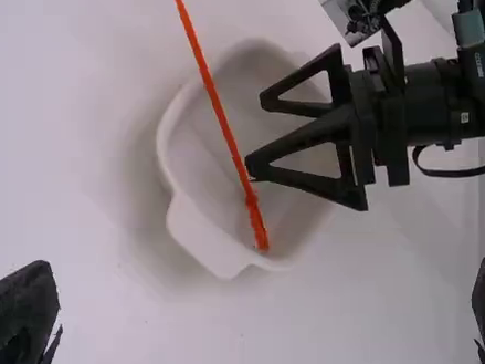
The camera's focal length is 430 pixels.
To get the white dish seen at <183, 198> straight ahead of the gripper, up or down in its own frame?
down
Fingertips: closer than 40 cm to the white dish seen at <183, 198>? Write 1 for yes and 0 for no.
1
